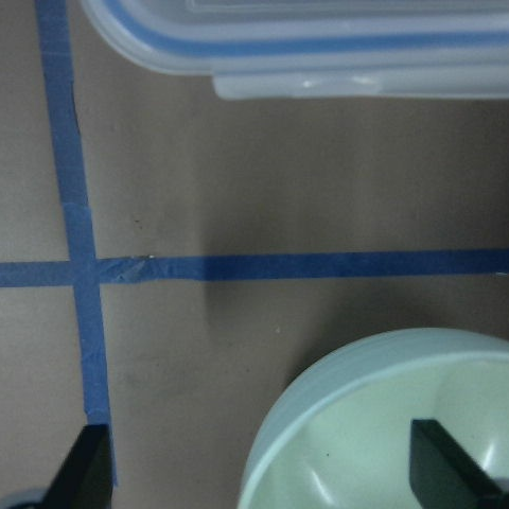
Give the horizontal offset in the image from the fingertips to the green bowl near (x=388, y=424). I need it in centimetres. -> Right 5.8 cm
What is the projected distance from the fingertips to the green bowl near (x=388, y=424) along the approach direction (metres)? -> 0.042 m
